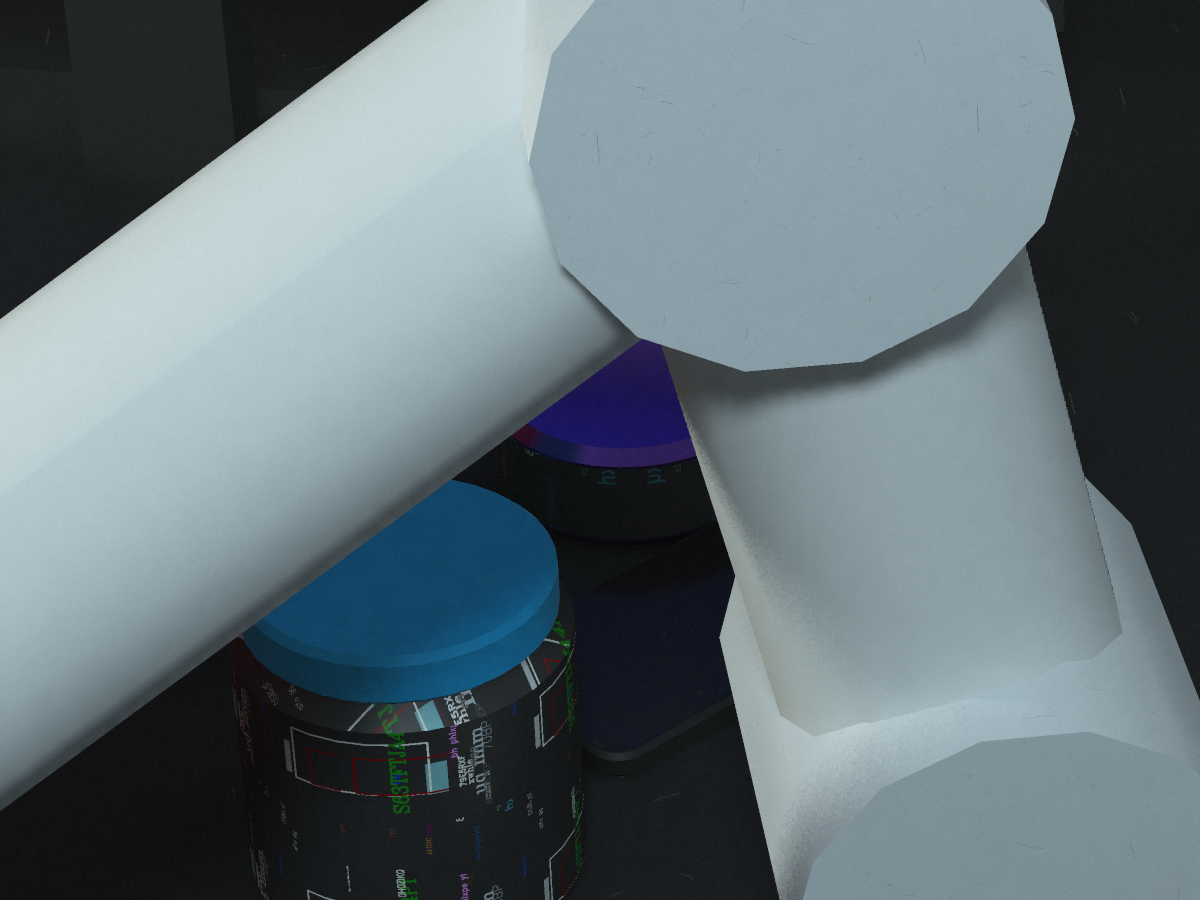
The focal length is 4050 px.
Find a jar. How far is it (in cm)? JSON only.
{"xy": [418, 716], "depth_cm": 101.1}
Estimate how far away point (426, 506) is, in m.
1.057
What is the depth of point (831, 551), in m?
0.833
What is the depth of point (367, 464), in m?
0.780
